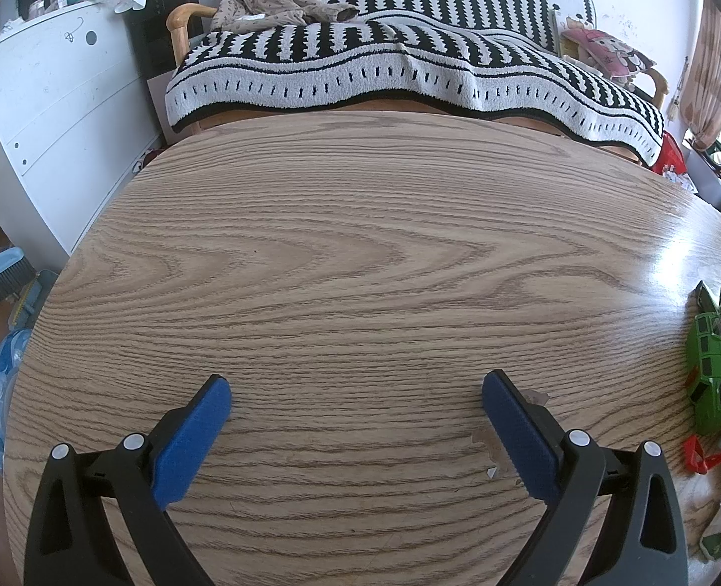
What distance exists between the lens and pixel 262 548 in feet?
0.253

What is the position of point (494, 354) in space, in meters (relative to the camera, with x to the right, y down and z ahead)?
(0.059, 0.027, 0.124)

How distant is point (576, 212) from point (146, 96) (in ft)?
5.204

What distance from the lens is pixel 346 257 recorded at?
155 mm

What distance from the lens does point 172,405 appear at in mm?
108

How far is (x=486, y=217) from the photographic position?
17.6 cm

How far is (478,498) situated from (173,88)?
37.57 inches

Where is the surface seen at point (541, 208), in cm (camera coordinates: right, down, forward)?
(13.0, -6.0, 18.6)

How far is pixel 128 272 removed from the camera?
0.495ft

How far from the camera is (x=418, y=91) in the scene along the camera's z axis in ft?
2.041

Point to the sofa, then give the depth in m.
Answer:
[402,67], 0.576 m

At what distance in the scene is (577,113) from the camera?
0.603m

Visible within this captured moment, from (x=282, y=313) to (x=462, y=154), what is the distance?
19.1cm

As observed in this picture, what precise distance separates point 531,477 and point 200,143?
0.338 m

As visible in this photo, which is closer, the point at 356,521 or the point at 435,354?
the point at 356,521

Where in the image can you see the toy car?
(708, 371)

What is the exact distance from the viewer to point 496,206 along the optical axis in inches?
7.20

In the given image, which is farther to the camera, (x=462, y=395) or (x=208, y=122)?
(x=208, y=122)

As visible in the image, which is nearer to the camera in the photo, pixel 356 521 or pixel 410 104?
pixel 356 521
